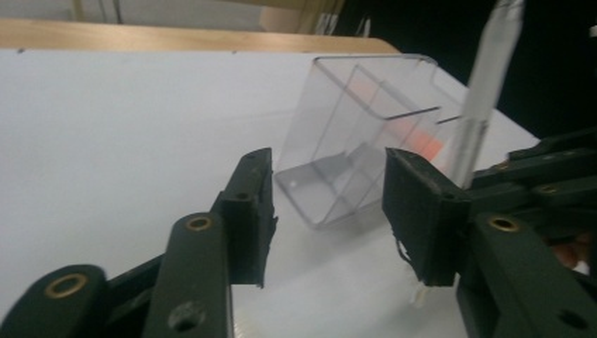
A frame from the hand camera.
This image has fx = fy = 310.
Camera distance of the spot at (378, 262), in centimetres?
21.8 cm, roughly.
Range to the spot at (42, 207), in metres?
Maybe 0.173 m.
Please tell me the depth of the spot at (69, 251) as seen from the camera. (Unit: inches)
Roughly 6.4 in.
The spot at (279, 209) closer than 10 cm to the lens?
No
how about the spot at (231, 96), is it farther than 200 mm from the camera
Yes
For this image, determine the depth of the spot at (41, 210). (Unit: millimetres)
Approximately 172 mm.
